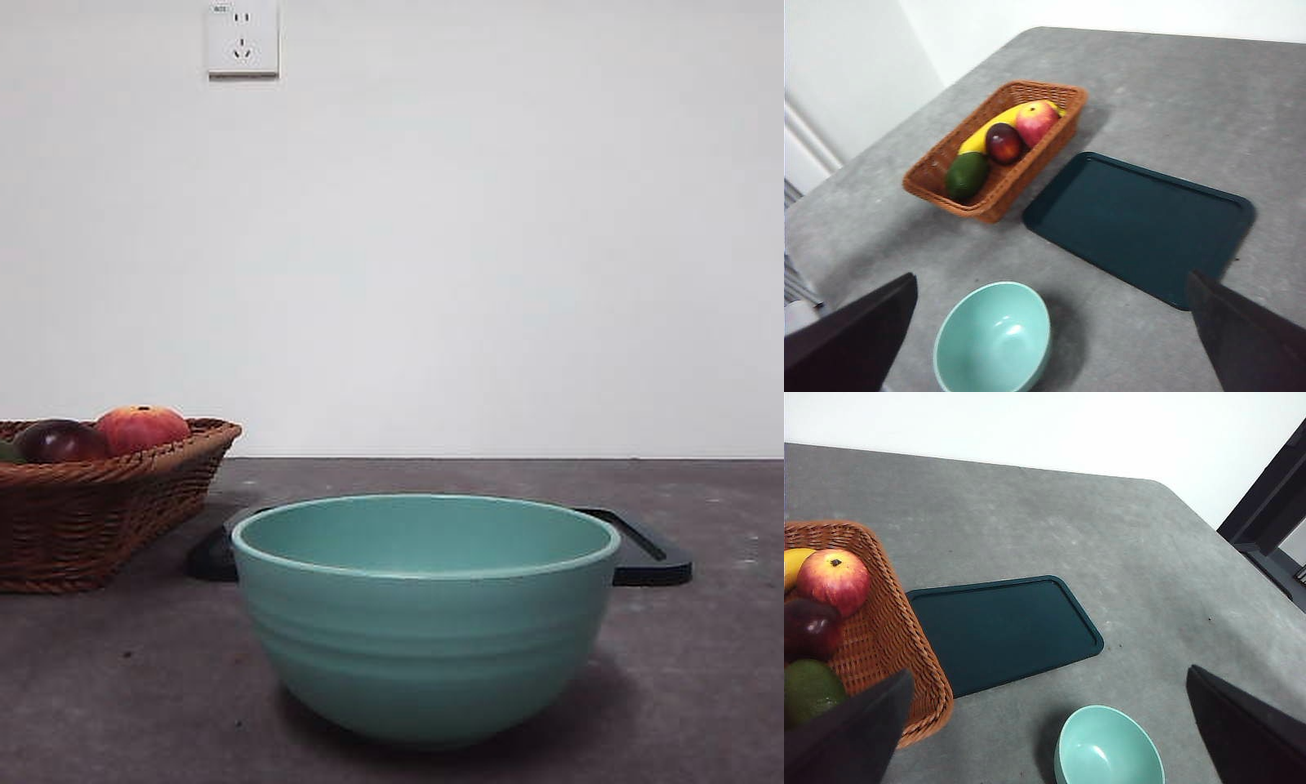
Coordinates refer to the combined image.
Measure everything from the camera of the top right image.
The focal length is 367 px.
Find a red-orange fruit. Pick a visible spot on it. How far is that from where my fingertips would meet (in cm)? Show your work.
Where the fingertips would meet: at (1054, 283), depth ≈ 12.3 cm
Red-orange fruit: at (1037, 123), depth ≈ 56.6 cm
Ahead = object depth - fingertip depth = 56.6 - 12.3 = 44.3 cm
Right of the fingertips ≈ -2.3 cm
Down from the fingertips ≈ -13.9 cm
Distance = sqrt(ahead^2 + right^2 + down^2) = sqrt(44.3^2 + (-2.3)^2 + (-13.9)^2) = 46.5 cm
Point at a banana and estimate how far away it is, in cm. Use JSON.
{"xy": [984, 135], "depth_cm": 60.8}
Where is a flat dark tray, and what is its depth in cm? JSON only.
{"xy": [1139, 225], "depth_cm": 46.0}
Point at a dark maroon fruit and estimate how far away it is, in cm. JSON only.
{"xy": [1001, 143], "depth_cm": 56.7}
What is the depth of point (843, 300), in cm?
51.7
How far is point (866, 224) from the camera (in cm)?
61.9
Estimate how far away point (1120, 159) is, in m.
0.555
